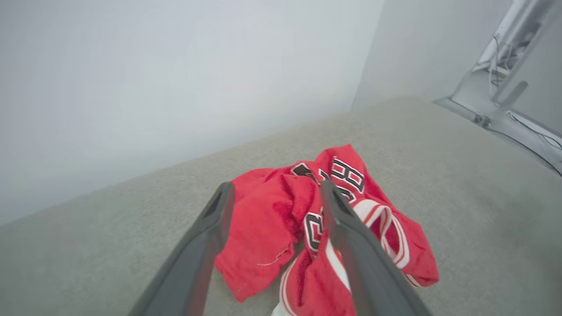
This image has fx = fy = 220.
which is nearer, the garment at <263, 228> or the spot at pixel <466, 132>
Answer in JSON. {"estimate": "garment at <263, 228>"}
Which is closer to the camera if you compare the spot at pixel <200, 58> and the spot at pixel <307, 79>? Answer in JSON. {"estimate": "spot at pixel <200, 58>"}
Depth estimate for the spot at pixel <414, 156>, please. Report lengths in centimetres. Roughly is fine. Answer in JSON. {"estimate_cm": 39}
